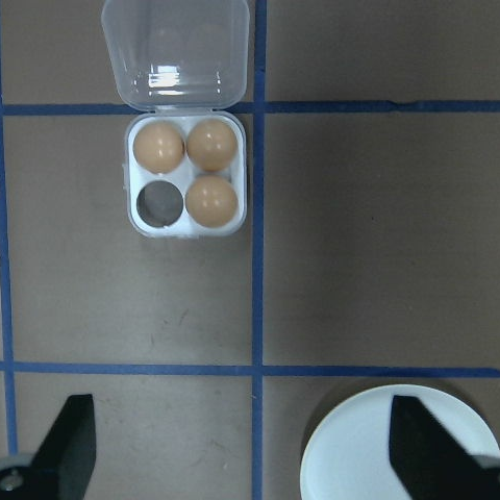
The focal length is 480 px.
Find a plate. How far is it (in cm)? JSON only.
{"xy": [347, 466], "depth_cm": 44.6}
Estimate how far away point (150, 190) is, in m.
0.411
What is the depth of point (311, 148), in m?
0.425
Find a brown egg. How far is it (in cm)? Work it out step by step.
Location: (210, 195)
Endpoints: (193, 183), (230, 219)
Size in the image = √((230 - 193)² + (219 - 183)²) = 52 px
Real size ≈ 4.2 cm
Distance from the camera = focal length · real size / size in the image = 480 · 4.2 / 52 = 38.8 cm
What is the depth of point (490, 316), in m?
0.432
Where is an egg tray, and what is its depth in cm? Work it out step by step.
Location: (148, 205)
Endpoints: (183, 113), (187, 236)
Size in the image = √((187 - 183)² + (236 - 113)²) = 123 px
Real size ≈ 10.6 cm
Distance from the camera = focal length · real size / size in the image = 480 · 10.6 / 123 = 41.4 cm
